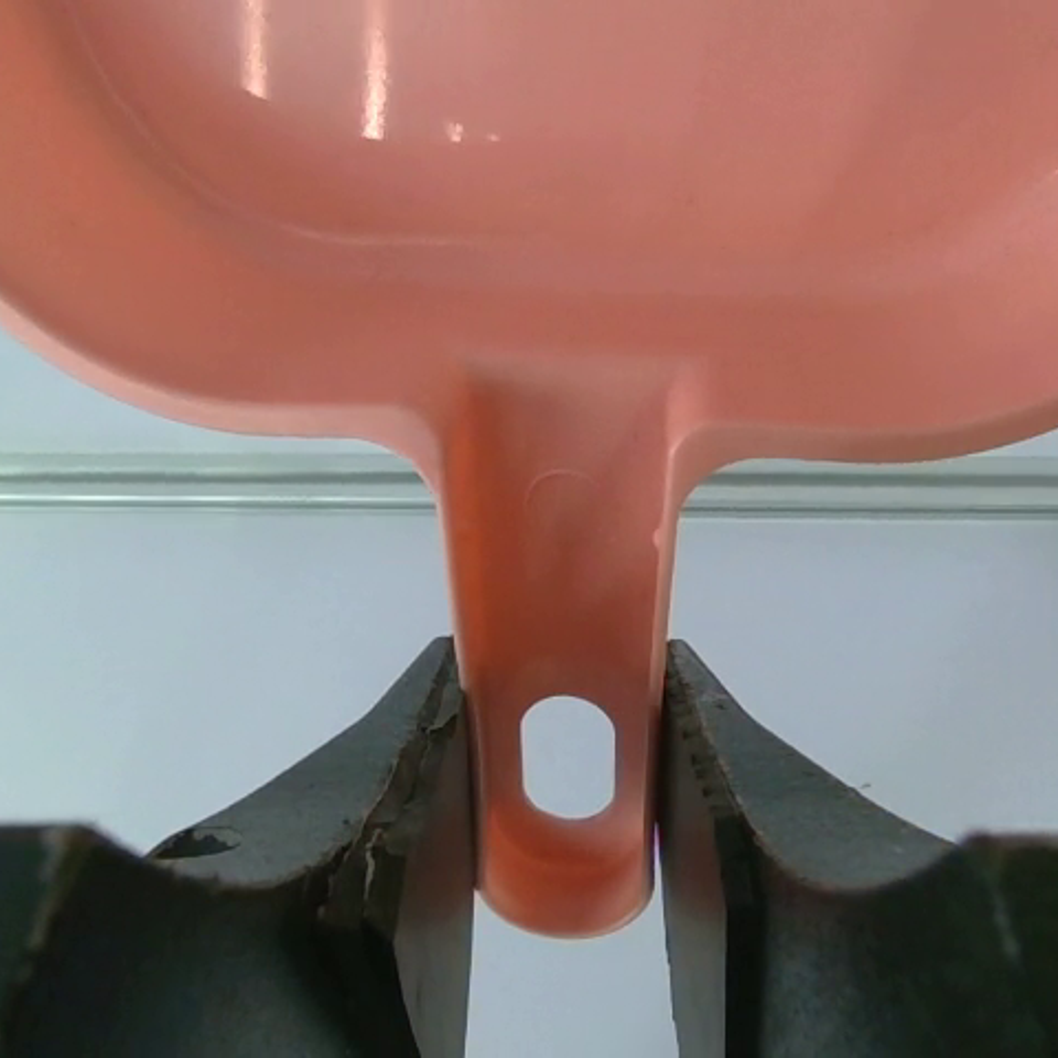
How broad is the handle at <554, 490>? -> 25 millimetres.
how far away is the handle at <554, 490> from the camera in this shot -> 113 millimetres.
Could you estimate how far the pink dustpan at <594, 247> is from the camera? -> 127 millimetres.
